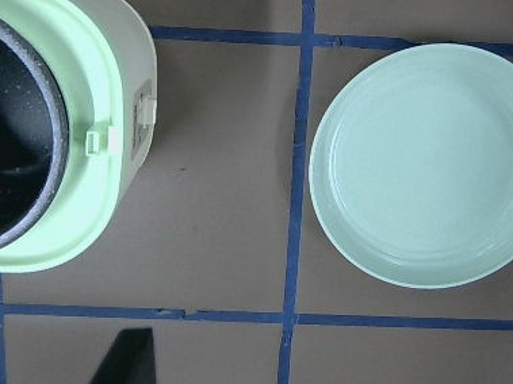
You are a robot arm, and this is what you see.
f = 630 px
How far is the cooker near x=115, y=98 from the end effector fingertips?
209 millimeters

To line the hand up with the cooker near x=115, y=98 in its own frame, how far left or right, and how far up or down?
106 millimeters to the left; 50 millimeters up

